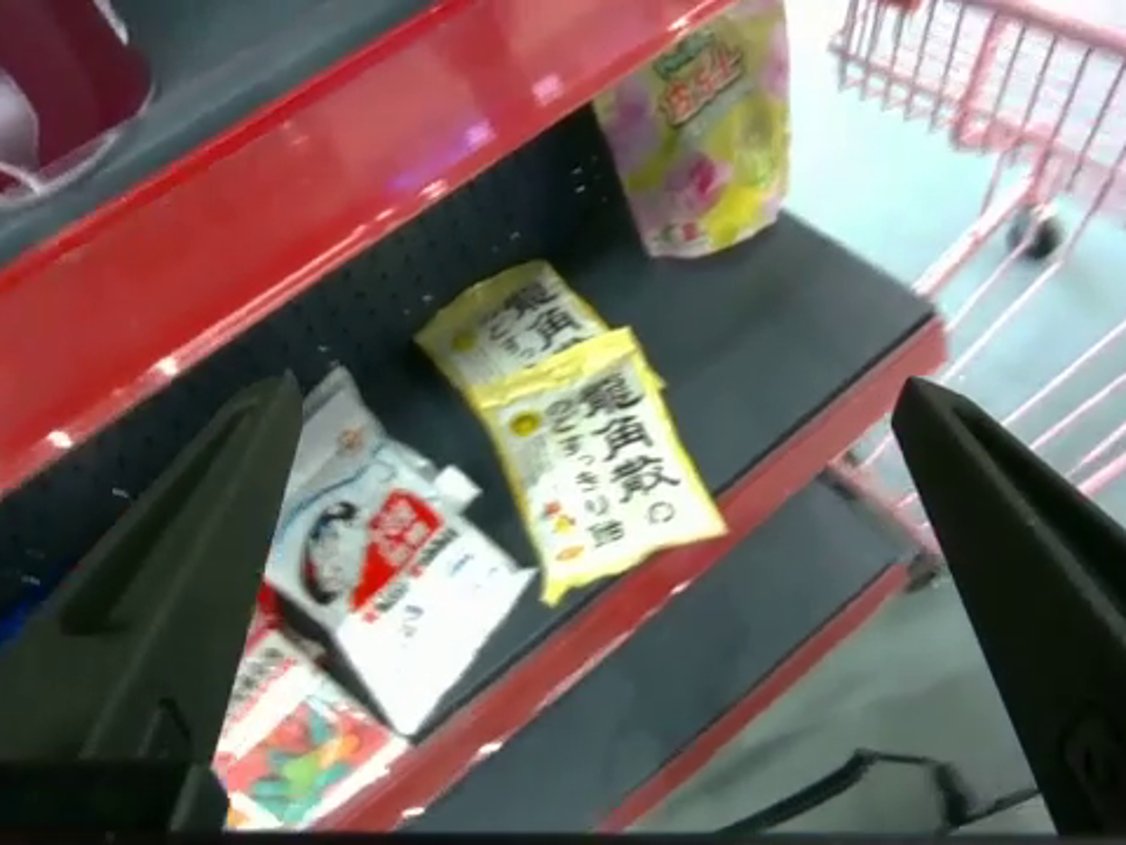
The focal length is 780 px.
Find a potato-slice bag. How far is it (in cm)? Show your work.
Location: (611, 494)
Opposite edges: (514, 494), (675, 428)
Size in the image = √((675 − 514)² + (494 − 428)²) = 174 px
Real size ≈ 12.6 cm
Depth = focal length × real size / size in the image = 780 × 12.6 / 174 = 56.5 cm
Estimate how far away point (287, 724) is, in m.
0.51
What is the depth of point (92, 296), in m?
0.18
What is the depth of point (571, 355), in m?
0.62
